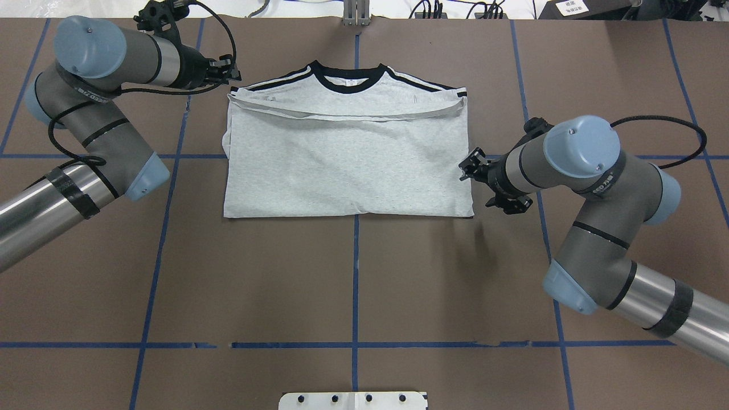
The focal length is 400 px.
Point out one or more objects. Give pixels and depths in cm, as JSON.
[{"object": "aluminium frame post", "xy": [356, 12], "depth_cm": 99.1}]
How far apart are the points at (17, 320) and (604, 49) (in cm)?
144.0
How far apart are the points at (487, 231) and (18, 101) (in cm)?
111.7
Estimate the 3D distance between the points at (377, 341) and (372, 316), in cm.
4.8
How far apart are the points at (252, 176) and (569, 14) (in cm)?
95.0
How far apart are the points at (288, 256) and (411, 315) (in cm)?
27.4
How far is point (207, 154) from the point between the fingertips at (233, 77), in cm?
18.7
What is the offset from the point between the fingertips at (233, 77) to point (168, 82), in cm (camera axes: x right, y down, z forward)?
-4.2, 6.6, -18.3
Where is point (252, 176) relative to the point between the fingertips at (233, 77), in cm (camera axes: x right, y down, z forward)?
2.6, 19.9, 4.7
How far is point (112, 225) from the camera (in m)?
0.83
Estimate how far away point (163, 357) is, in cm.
74.4
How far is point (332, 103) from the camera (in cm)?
93.1
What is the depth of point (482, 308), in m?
0.79
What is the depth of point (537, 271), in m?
0.81
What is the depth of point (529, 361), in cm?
75.1
